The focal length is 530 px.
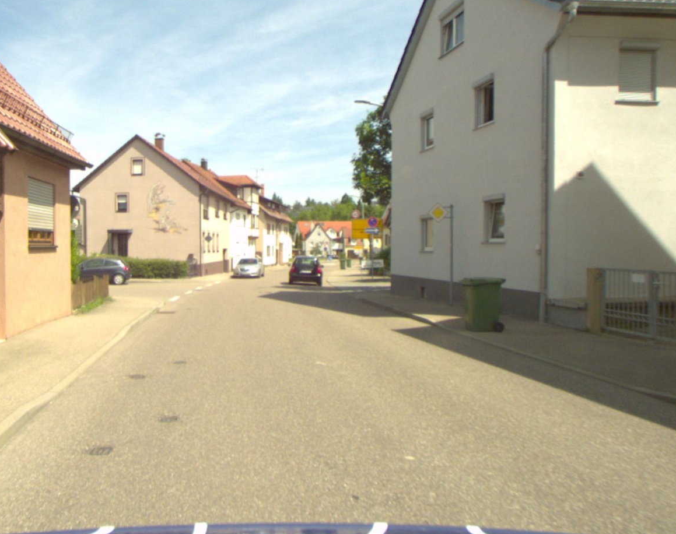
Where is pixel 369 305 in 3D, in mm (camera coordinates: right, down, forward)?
(745, 1262, 18270)

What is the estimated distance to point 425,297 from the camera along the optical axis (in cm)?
1814

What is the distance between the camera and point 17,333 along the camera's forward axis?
27.3ft

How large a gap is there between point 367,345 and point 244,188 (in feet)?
153

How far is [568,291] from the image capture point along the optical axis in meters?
12.7

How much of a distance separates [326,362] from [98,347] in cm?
397

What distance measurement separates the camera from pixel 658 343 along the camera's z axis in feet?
38.8

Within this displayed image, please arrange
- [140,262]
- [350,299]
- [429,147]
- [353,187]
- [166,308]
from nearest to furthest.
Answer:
[166,308] → [429,147] → [350,299] → [353,187] → [140,262]

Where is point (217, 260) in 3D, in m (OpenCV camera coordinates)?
(-9.77, -0.48, 40.76)

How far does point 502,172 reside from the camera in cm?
1414

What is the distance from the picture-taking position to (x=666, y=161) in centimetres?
1344

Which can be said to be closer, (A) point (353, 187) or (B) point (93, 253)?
(A) point (353, 187)

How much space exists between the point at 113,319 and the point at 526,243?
962cm

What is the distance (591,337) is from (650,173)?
411 centimetres

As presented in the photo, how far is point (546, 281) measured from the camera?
41.5 feet

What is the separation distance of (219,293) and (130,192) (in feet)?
51.3

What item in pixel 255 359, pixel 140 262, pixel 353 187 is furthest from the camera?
pixel 140 262

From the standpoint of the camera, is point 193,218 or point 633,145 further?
point 193,218

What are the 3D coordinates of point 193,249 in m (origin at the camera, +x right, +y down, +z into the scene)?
(-9.63, -1.16, 33.50)

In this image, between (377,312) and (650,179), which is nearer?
(650,179)

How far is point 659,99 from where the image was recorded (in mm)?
13333

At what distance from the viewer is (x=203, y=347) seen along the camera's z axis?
922 centimetres

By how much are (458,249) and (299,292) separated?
9978 mm
